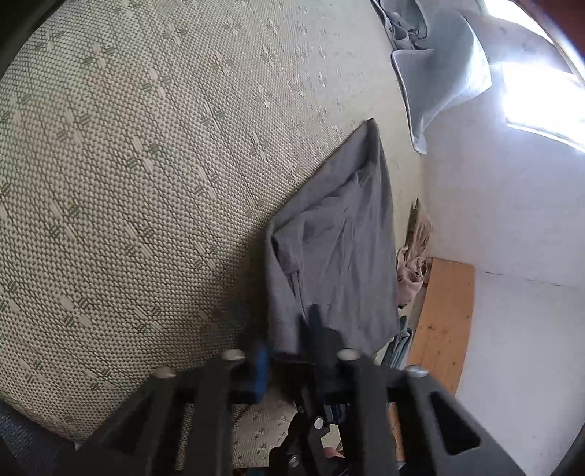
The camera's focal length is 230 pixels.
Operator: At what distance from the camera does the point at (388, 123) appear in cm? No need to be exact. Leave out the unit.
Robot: 29
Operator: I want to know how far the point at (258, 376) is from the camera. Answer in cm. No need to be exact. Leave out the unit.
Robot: 7
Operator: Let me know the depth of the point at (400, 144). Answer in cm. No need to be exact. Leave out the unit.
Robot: 37
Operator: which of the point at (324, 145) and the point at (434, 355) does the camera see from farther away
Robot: point at (434, 355)
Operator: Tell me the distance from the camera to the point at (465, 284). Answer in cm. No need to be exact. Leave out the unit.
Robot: 128
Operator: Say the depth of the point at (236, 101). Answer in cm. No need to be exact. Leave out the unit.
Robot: 8
